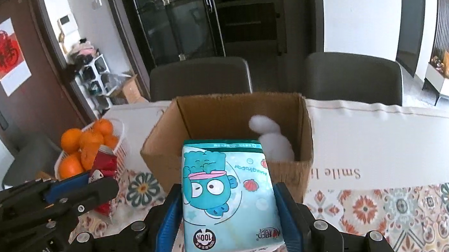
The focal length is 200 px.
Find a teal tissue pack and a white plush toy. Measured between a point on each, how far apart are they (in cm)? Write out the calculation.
Teal tissue pack: pixel (228, 198), depth ~ 9.8 cm
White plush toy: pixel (273, 140), depth ~ 32.1 cm
Offset across the image ~ 7.9 cm
Depth offset = 32.1 - 9.8 = 22.3 cm
Total distance = sqrt(offset across the image**2 + depth offset**2) = sqrt(7.9**2 + 22.3**2) = 23.7 cm
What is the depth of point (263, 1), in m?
2.438
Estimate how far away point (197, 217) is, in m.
0.091
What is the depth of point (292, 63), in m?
1.503
